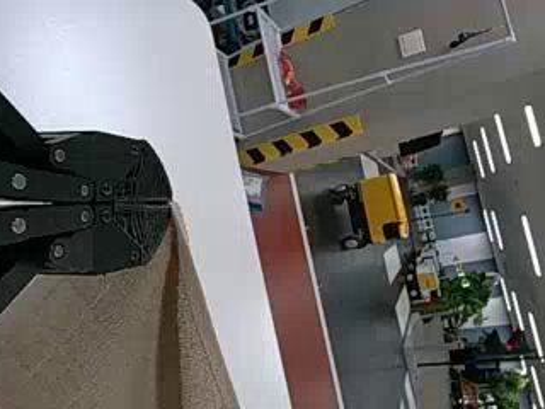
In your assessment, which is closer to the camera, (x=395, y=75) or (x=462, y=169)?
(x=395, y=75)

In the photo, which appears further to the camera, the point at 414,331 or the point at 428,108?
the point at 414,331

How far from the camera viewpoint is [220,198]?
1.859ft

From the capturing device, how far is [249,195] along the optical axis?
2.173 metres

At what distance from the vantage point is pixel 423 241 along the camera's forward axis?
425.38 inches

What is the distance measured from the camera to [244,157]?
235.9cm

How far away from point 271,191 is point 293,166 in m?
0.254

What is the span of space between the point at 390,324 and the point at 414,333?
75.30 inches

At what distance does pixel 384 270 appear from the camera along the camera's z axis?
6154 mm

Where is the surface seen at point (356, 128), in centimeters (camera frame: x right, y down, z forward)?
(48.0, -43.0, 206.6)

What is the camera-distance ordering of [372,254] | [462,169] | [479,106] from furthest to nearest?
1. [462,169]
2. [372,254]
3. [479,106]

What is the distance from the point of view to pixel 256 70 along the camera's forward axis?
7.581 ft

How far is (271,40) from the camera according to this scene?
6.563 ft

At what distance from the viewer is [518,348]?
544.9cm

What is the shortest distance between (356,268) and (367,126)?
285.1 cm

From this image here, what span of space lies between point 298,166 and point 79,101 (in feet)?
8.034

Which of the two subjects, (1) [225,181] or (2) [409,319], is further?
(2) [409,319]

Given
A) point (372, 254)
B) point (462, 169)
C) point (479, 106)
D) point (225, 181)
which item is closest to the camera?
point (225, 181)

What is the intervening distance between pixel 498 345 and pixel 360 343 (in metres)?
3.236

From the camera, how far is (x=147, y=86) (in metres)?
0.476

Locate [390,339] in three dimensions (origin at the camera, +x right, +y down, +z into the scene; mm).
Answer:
(1772, 2024, 5403)

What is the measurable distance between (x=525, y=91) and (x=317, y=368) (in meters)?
2.318

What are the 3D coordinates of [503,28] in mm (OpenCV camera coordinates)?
(1124, -860, 1710)
